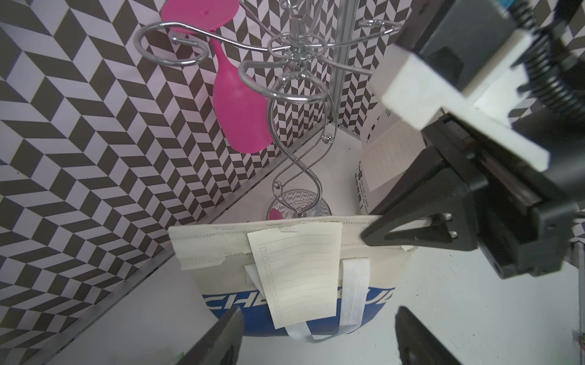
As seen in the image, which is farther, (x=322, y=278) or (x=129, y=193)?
(x=129, y=193)

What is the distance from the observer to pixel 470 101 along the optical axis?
8.8 centimetres

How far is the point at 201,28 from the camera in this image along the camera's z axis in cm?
17.9

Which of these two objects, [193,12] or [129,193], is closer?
[193,12]

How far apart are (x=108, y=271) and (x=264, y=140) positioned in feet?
1.095

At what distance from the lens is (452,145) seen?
0.137m

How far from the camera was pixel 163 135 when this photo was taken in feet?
0.986

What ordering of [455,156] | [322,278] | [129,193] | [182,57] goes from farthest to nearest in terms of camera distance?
[129,193], [182,57], [322,278], [455,156]

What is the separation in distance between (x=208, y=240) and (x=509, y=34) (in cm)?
18.1

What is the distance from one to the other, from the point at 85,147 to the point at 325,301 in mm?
320

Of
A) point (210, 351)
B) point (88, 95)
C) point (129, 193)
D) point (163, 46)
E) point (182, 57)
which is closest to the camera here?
point (210, 351)

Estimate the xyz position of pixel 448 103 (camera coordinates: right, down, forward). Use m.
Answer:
(0.060, -0.038, 0.089)

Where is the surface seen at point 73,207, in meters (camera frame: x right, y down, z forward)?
(-0.304, 0.014, 0.261)

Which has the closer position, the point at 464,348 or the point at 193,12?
the point at 193,12

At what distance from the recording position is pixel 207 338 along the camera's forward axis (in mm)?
70

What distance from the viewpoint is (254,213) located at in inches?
18.06

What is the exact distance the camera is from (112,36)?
21.1cm

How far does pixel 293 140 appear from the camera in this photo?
0.592 m

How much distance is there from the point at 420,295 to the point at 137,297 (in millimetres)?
515

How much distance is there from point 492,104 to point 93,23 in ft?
1.088

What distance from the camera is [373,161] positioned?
352 millimetres

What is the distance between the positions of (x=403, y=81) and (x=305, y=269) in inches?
5.73

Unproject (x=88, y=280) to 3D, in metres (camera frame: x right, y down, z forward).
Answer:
(-0.352, 0.124, 0.321)
